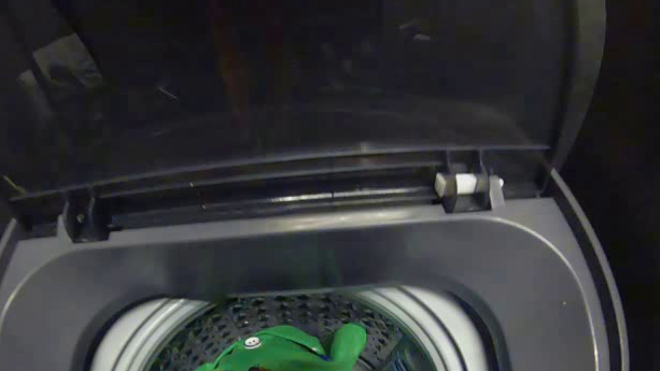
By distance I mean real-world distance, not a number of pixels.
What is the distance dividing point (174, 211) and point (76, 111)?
0.09 meters

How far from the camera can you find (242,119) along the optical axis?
178 mm

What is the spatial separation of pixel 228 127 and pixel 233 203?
0.05m

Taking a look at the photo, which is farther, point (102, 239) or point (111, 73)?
point (102, 239)

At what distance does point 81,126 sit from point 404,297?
232mm

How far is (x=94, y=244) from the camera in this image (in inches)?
6.42

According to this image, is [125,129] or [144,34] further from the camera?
[125,129]

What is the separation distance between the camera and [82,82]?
14.4 cm

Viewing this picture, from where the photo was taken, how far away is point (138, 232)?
17.1 cm

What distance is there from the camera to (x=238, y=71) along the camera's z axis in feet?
0.53

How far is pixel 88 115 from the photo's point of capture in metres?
0.16

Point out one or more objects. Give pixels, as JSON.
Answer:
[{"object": "washing machine", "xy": [544, 310]}, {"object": "drum", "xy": [124, 364]}, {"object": "raised lid", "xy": [242, 19]}, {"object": "green garment", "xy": [296, 358]}]

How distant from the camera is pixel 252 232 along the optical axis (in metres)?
0.17

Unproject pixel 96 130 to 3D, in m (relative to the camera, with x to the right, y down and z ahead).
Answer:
(-0.132, -0.042, 0.166)

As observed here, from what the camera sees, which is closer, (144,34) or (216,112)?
(144,34)

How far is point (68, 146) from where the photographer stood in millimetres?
170

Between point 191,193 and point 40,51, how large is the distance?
13.6 cm

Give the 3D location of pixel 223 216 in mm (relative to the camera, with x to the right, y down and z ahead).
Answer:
(-58, 19, 182)
